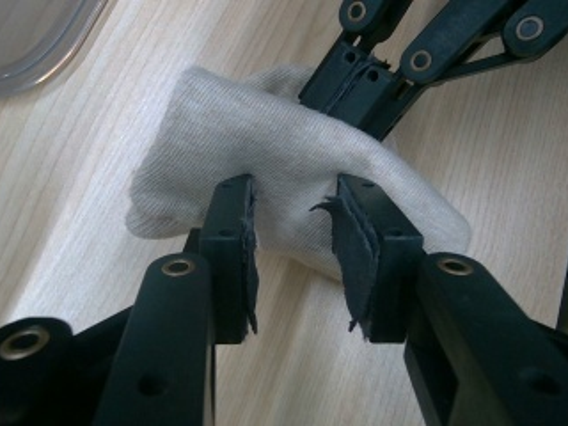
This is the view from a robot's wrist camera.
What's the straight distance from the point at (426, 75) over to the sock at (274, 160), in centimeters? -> Around 4.3 centimeters.
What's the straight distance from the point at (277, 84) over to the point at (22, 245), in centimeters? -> Around 10.7 centimeters.
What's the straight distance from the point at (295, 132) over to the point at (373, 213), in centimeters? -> Around 2.7 centimeters.
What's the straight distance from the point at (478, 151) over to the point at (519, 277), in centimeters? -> Around 4.9 centimeters.
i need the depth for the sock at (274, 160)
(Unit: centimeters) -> Around 9.3 centimeters.
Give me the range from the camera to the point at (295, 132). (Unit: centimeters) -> Around 8.9 centimeters.
